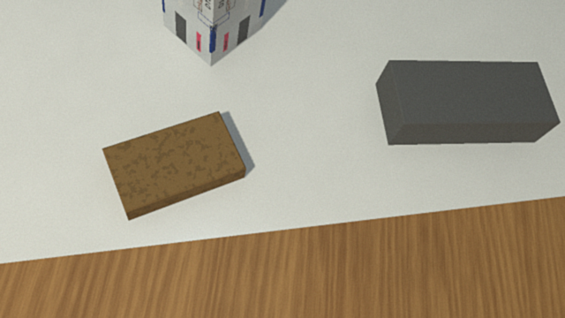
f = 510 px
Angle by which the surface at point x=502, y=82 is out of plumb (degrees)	90 deg
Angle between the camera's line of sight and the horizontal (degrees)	63 deg
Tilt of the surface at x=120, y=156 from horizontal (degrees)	0 deg
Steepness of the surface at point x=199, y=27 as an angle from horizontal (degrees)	90 deg
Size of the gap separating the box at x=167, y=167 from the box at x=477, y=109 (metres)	0.089 metres
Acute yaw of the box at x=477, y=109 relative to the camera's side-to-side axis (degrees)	6 deg
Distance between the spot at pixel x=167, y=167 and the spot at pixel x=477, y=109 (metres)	0.176 metres
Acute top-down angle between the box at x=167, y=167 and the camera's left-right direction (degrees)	26 deg
